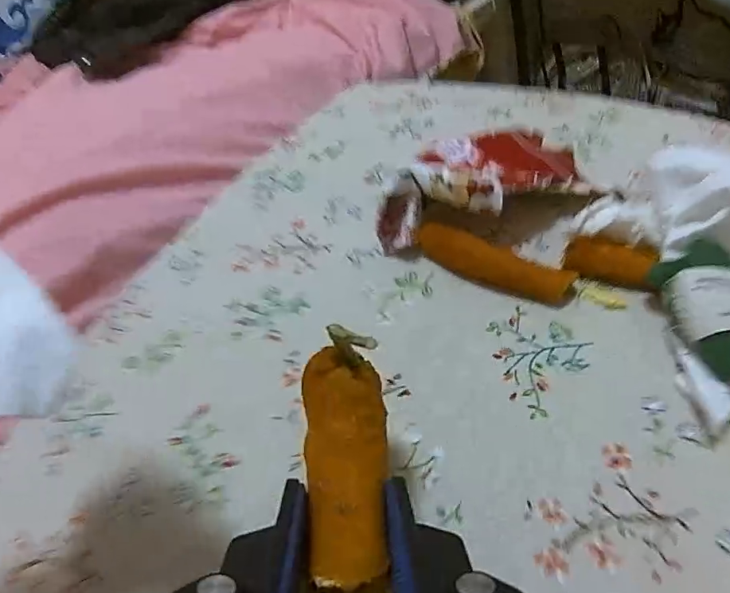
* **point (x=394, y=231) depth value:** 24.4 cm
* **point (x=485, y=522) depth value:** 14.4 cm
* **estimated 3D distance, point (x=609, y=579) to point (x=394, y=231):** 18.2 cm
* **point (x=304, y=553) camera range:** 9.4 cm
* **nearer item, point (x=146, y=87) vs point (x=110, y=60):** Point (x=146, y=87)
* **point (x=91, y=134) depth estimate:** 37.1 cm
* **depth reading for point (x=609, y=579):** 12.0 cm
